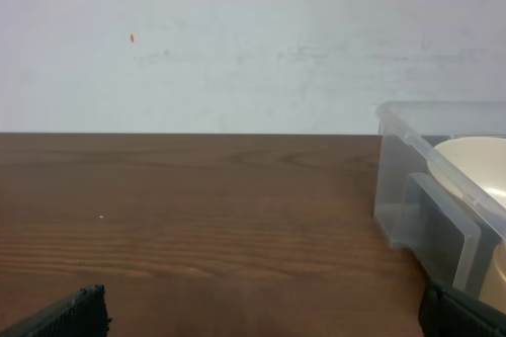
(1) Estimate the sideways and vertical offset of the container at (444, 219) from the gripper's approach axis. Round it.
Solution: It's 15 centimetres to the right and 7 centimetres down in the gripper's frame.
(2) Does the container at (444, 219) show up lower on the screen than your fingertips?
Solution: No.
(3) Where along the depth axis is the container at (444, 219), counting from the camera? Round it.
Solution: Close to 27 centimetres.
